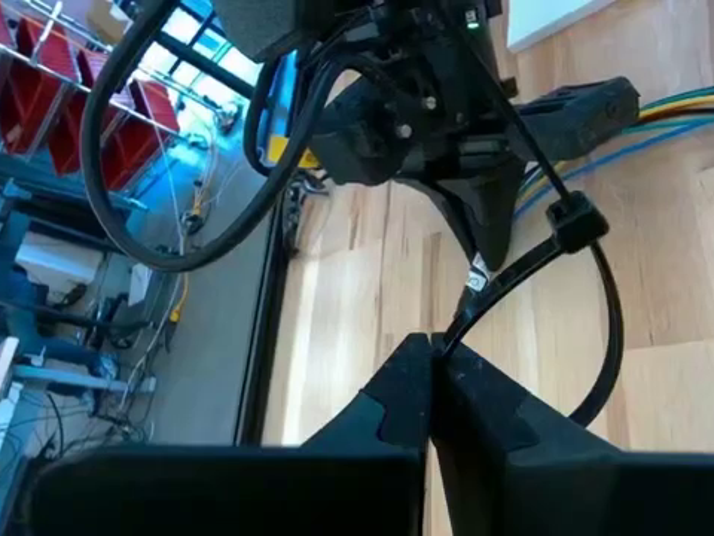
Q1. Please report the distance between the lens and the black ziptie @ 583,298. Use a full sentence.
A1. Looking through the camera, the black ziptie @ 583,298 is about 25.0 centimetres away.

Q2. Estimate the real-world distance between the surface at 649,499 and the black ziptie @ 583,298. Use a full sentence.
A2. The surface at 649,499 and the black ziptie @ 583,298 sit about 23.8 centimetres from each other.

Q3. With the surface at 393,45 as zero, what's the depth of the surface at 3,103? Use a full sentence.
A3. With the surface at 393,45 set to zero depth, the surface at 3,103 sits at 353.8 centimetres.

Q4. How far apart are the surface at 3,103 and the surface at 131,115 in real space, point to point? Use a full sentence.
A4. The direct distance between the surface at 3,103 and the surface at 131,115 works out to 86.0 centimetres.

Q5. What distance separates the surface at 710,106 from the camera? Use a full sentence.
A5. From where the picture was taken, the surface at 710,106 is about 22.9 centimetres away.

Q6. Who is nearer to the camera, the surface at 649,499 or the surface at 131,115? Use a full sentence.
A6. Between the surface at 649,499 and the surface at 131,115, the one more in the foreground is the surface at 649,499.

